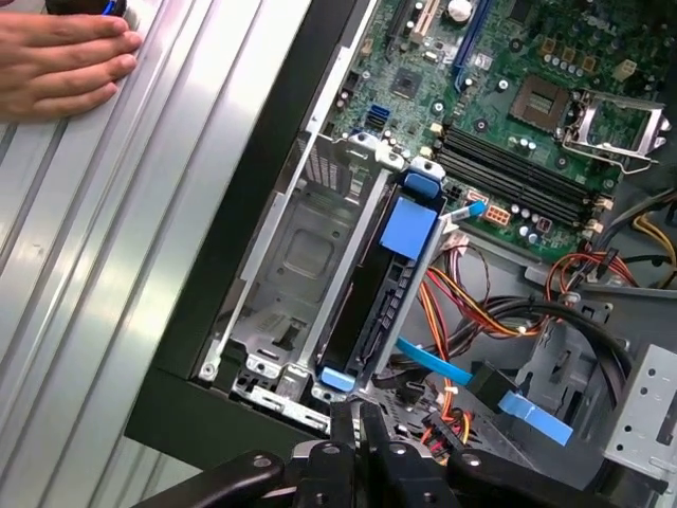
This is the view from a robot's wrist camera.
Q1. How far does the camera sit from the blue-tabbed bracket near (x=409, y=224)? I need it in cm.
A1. around 20.8 centimeters

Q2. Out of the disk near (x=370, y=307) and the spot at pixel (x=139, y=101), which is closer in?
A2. the disk near (x=370, y=307)

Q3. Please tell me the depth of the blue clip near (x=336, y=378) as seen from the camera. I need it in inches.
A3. around 8.0 inches

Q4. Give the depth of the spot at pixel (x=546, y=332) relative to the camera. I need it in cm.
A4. around 30.7 centimeters

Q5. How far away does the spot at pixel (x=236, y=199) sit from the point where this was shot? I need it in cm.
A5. around 19.2 centimeters

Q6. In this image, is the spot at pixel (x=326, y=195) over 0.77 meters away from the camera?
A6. no

